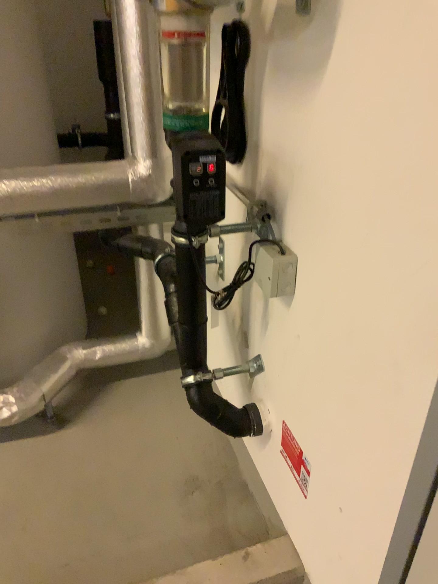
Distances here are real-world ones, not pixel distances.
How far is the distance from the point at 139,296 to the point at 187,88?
3.29ft

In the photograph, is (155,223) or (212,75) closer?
(212,75)

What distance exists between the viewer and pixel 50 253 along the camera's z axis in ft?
5.24

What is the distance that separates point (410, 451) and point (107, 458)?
1.09m

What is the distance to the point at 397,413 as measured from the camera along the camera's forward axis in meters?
0.62

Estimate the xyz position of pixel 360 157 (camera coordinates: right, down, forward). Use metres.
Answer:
(0.18, -0.16, 0.62)

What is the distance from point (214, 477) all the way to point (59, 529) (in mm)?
433

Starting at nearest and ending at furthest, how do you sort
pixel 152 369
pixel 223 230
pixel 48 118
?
pixel 223 230, pixel 48 118, pixel 152 369

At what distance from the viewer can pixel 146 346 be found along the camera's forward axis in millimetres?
1671

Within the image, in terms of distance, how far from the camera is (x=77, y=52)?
227cm

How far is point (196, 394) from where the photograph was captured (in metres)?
1.09

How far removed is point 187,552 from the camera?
122 cm

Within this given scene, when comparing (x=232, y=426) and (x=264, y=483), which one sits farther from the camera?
(x=264, y=483)

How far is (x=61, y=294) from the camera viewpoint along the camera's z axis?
1.71m

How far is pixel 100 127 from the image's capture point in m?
2.40

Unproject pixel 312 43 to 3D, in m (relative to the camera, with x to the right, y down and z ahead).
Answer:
(0.13, -0.35, 0.69)

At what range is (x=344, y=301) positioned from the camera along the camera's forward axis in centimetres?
72

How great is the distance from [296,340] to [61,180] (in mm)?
664

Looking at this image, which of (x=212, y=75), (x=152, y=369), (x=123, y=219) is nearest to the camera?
(x=212, y=75)

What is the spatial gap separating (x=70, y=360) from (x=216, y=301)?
2.61ft

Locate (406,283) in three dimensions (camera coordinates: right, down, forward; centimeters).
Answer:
(22, 0, 57)

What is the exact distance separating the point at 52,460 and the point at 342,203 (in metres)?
1.22

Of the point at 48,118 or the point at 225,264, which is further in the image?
the point at 48,118
